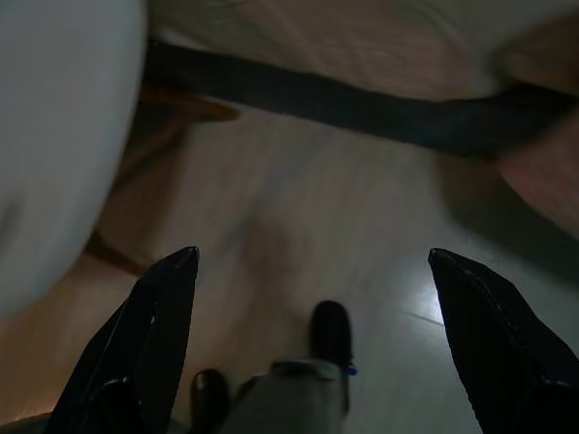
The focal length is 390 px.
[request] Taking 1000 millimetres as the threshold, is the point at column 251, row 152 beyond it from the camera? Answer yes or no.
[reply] no
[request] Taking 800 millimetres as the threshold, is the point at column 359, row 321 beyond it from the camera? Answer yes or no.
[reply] no
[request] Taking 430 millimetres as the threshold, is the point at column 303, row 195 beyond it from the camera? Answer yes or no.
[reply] yes
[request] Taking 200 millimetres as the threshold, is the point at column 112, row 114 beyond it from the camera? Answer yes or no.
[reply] yes
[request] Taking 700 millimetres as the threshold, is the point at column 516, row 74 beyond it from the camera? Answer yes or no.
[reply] no
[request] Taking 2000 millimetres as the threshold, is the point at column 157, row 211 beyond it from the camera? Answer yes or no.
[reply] no
